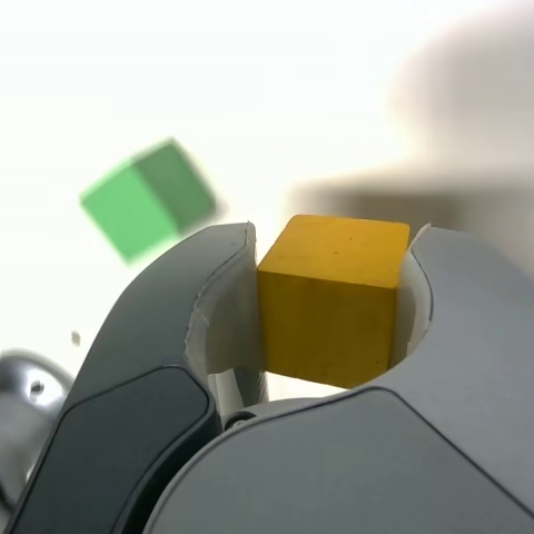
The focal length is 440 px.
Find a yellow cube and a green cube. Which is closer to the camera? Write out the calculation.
Yellow cube: at (328, 275), depth ≈ 10.7 cm
Green cube: at (155, 197), depth ≈ 19.1 cm
Compare the depths: 10.7 < 19.1
Closer: yellow cube
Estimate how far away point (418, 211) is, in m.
0.20
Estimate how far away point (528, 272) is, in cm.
19.5
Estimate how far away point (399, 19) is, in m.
0.16
